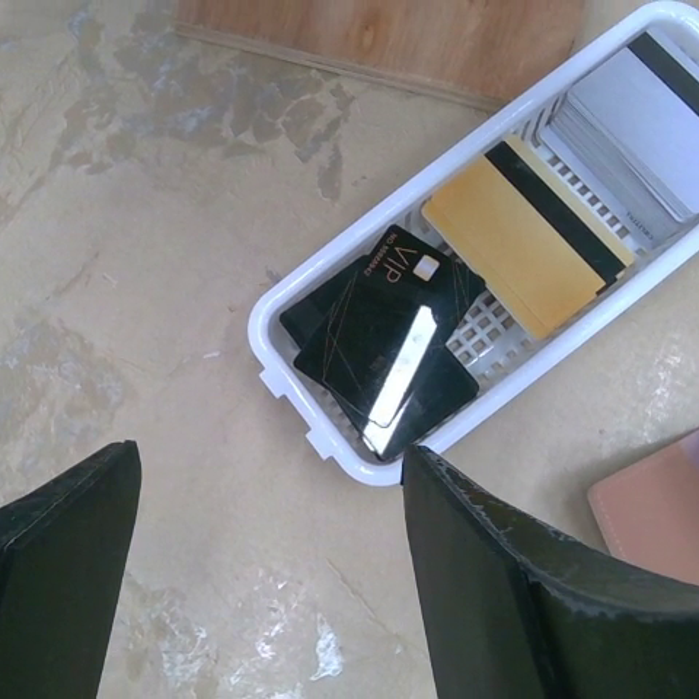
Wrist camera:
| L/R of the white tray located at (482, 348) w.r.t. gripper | right |
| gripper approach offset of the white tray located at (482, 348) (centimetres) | 13.3 |
